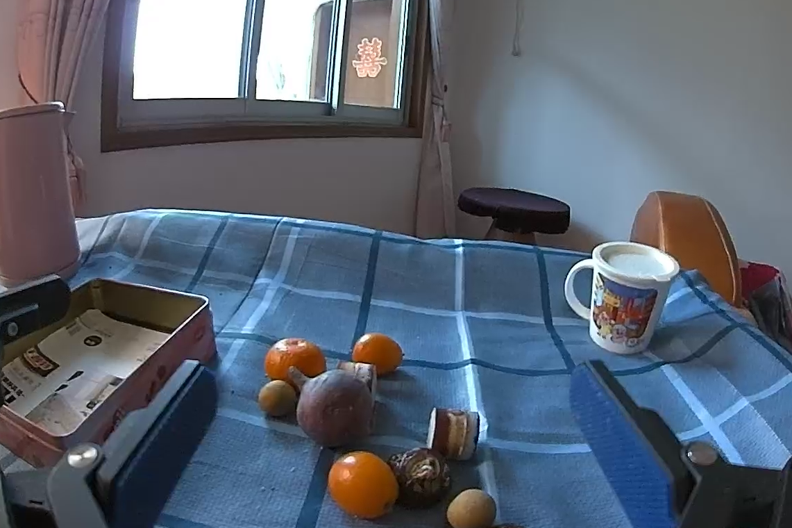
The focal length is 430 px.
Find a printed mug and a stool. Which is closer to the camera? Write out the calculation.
Printed mug: pixel (632, 276), depth ≈ 36.2 cm
Stool: pixel (516, 213), depth ≈ 210.8 cm
Comparison: 36.2 < 210.8
Closer to the camera: printed mug
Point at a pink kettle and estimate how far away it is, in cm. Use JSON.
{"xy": [30, 238], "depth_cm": 39.4}
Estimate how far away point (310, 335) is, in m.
0.40
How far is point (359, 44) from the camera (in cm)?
213.1
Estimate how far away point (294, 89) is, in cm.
182.8
